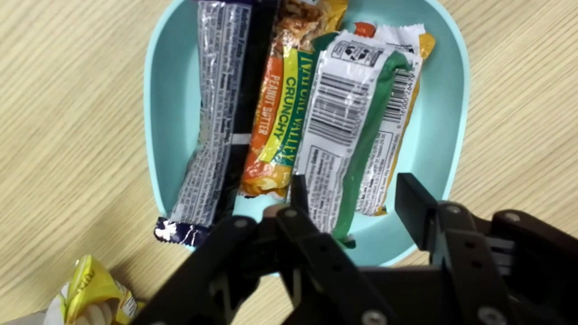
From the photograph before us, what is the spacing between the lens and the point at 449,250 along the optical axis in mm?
91

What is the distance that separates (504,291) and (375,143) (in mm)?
125

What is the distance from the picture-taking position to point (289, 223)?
11.6cm

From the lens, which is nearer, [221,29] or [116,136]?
[221,29]

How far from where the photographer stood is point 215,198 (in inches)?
7.65

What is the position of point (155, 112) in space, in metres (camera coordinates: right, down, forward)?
(-0.079, -0.027, 0.191)

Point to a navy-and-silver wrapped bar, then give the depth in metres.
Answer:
[221,117], 0.174 metres

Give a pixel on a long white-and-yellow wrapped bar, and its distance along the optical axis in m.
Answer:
(381,158), 0.198 m

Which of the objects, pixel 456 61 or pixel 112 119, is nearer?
pixel 456 61

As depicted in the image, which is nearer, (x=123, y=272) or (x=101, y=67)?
(x=101, y=67)

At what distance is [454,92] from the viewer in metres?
0.19

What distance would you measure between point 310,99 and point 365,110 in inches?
1.19

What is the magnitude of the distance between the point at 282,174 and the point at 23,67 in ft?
0.58

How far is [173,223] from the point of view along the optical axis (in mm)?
201

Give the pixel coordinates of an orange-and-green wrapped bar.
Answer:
[280, 113]

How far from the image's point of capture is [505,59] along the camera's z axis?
213 millimetres

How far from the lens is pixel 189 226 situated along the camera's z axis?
202mm

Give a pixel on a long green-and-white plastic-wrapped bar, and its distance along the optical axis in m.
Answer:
[345, 135], 0.171 m

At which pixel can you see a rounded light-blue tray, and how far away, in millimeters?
[444, 135], 205 millimeters

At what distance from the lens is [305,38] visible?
178mm

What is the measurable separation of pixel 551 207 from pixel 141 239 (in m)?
0.31

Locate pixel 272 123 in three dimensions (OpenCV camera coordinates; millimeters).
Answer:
(-12, -21, 190)
